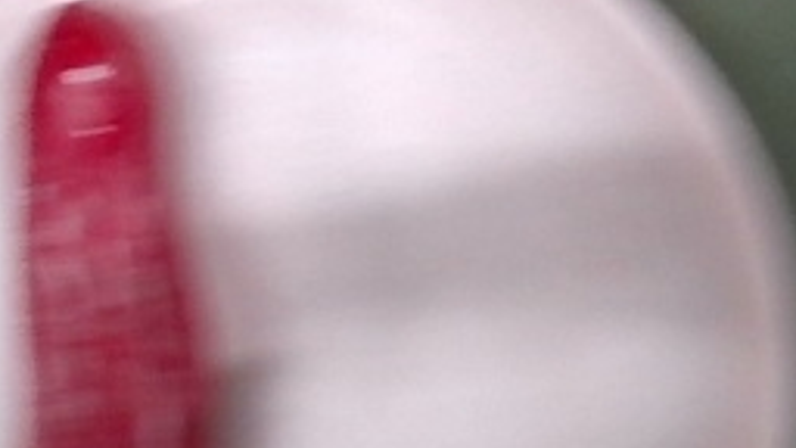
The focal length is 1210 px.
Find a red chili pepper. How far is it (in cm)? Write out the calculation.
Position in the image: (113, 337)
Endpoints: (31, 370), (208, 386)
Apparent size = sqrt((208 - 31)^2 + (386 - 370)^2) = 178 px
Real size: about 3.2 cm
Depth = focal length * real size / apparent size = 1210 * 3.2 / 178 = 21.8 cm
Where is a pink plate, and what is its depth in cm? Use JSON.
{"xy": [486, 222], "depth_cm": 23.6}
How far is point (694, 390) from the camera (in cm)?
23.2
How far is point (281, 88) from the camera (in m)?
0.23
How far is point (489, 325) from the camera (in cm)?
23.9
